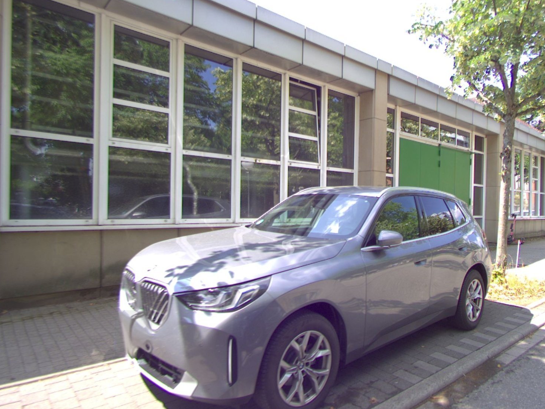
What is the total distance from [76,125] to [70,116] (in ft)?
0.48

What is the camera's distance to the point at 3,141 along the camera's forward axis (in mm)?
4987

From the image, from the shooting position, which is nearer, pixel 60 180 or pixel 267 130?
pixel 60 180

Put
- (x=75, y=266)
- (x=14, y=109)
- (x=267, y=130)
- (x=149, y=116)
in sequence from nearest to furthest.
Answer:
(x=75, y=266) → (x=14, y=109) → (x=149, y=116) → (x=267, y=130)

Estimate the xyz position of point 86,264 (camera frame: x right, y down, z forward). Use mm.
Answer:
(-2638, 828, 5422)

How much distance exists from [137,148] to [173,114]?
0.86m

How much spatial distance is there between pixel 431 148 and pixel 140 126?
876 centimetres

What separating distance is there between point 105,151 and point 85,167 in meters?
0.36

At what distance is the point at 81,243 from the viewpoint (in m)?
5.37

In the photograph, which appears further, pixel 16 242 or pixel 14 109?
pixel 14 109

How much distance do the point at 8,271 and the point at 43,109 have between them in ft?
7.21

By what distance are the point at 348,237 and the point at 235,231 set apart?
1238 millimetres

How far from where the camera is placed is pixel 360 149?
9160 mm

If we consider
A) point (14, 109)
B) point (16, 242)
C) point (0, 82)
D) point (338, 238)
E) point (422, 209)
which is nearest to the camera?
point (338, 238)

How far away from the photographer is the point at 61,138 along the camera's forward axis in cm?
538

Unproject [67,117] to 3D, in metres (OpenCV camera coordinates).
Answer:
(-3.06, -1.26, 5.71)

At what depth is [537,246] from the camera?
1333cm

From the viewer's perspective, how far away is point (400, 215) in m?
4.08

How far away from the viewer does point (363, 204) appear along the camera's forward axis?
11.0 ft

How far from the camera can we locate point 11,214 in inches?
203

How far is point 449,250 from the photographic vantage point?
390cm

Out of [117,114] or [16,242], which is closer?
[16,242]

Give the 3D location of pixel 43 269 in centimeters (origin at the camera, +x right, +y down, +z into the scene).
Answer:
(-305, 84, 512)
